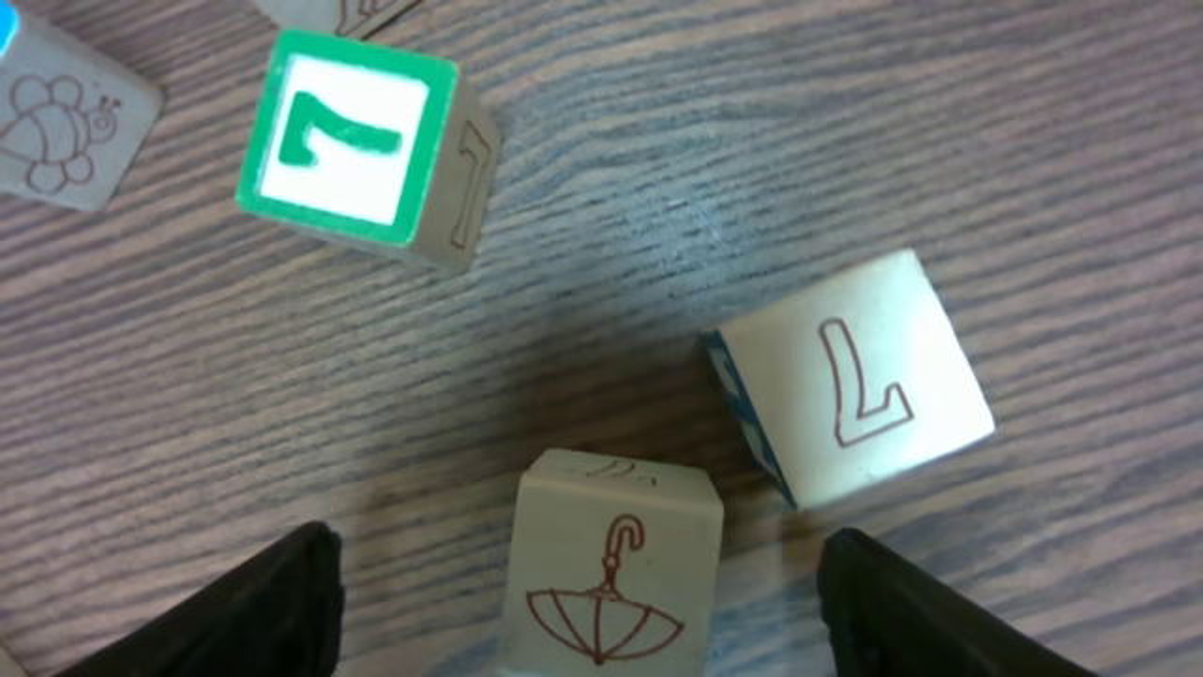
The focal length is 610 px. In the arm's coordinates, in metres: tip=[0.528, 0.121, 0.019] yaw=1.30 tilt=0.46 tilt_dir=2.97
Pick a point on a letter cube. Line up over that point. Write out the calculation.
Letter cube: pixel (369, 166)
Where the gripper would land: (594, 559)
Gap right in the picture ≈ -0.034 m
Gap up in the picture ≈ 0.059 m
Picture right, in the arm's axes = (cos(yaw), sin(yaw)) = (cos(1.30), sin(1.30)) = (0.267, 0.964)
Picture up, in the arm's axes = (-sin(yaw), cos(yaw)) = (-0.964, 0.267)
Move = gap right · picture right + gap up · picture up = -0.034 · (0.267, 0.964) + 0.059 · (-0.964, 0.267) = (-0.066, -0.017) m
Target = tip + move = (0.528, 0.121) + (-0.066, -0.017) = (0.462, 0.104) m
Distance to move = √((-0.066)² + (-0.017)²) = 0.068 m
Lined up to begin with (within 0.02 m)? 0.068 ≥ 0.02, so no
